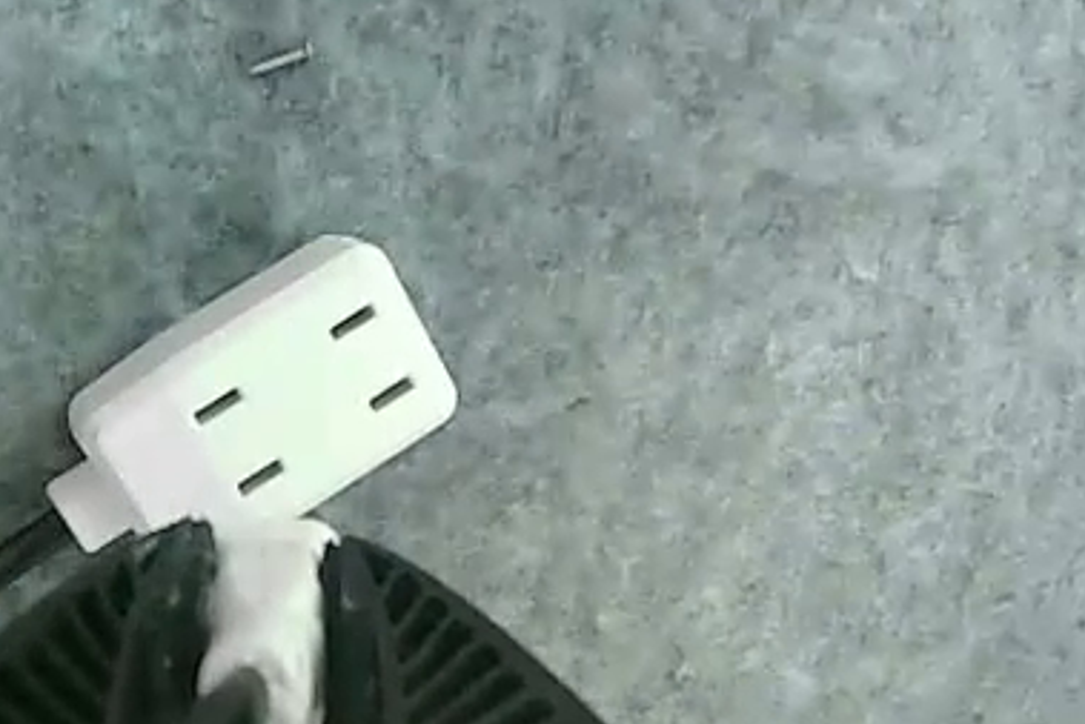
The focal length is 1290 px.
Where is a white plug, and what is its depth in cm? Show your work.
Position in the image: (307, 376)
Edge pixels: (68, 528), (414, 309)
Size in the image = sqrt((414 - 68)**2 + (528 - 309)**2) = 409 px
Physical size ~ 5.8 cm
Depth = focal length * physical size / size in the image = 1290 * 5.8 / 409 = 18.3 cm
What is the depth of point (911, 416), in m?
0.24
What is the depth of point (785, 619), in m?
0.24
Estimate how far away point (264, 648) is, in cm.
11.8
